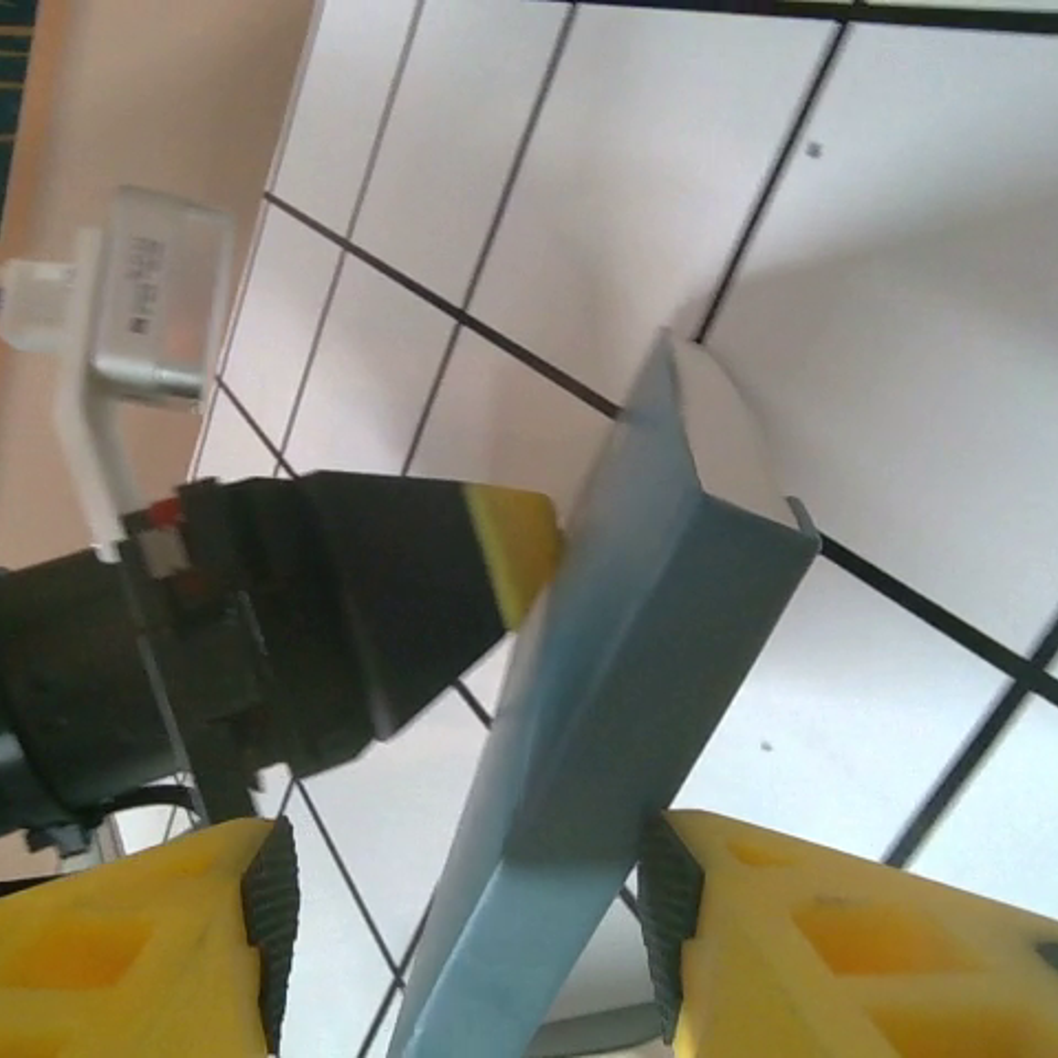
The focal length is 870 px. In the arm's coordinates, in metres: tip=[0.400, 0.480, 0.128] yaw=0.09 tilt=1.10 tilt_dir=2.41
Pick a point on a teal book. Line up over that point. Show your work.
Teal book: pixel (594, 662)
Going straight down, the gripper lands at: (515, 855)
Gap right in the image ≈ 0.016 m
Gap up in the image ≈ 0.020 m
Image right, in the arm's axes = (cos(yaw), sin(yaw)) = (cos(0.09), sin(0.09)) = (0.996, 0.090)
Image up, in the arm's axes = (-sin(yaw), cos(yaw)) = (-0.090, 0.996)
Move = gap right * image right + gap up * image up = 0.016 * (0.996, 0.090) + 0.020 * (-0.090, 0.996) = (0.014, 0.021) m
Goal = tip + move = (0.400, 0.480) + (0.014, 0.021) = (0.414, 0.501) m
Length of the move = sqrt(0.014^2 + 0.021^2) = 0.025 m
Lined up before moving (within 0.02 m)? 0.025 >= 0.02, so no
